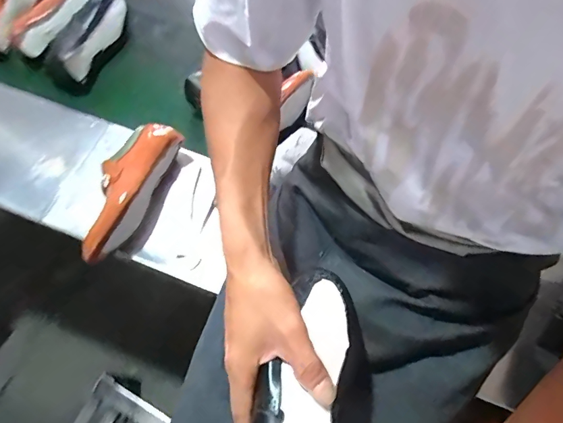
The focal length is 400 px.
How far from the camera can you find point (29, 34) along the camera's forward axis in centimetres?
83.9

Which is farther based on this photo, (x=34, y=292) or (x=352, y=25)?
(x=34, y=292)

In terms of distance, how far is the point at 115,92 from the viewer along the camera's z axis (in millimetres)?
891

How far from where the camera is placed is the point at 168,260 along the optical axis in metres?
0.669

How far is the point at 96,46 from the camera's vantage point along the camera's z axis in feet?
2.795

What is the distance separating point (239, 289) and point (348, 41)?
0.216 m

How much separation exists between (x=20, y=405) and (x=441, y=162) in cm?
146.5

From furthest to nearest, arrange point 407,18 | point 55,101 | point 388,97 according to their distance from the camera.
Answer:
point 55,101
point 388,97
point 407,18

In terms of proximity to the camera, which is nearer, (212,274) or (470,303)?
(470,303)

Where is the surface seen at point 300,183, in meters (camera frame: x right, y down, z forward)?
(0.025, -0.036, 0.513)

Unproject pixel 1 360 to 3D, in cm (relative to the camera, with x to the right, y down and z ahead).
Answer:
(-87.2, 46.4, 124.6)

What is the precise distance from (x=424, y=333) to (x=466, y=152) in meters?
0.215

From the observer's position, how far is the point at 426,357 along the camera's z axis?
45.1 cm

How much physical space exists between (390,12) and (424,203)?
0.172 metres

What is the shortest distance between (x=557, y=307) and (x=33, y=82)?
101.4cm

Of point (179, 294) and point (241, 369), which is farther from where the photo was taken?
point (179, 294)

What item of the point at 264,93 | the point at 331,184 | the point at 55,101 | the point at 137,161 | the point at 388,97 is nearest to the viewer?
the point at 388,97

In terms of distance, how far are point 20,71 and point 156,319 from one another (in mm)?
852

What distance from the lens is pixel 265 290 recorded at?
339 millimetres

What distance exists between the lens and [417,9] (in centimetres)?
24.9

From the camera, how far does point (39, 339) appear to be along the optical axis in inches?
52.28

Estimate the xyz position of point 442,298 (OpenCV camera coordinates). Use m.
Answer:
(0.176, 0.095, 0.438)

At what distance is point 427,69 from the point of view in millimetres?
280
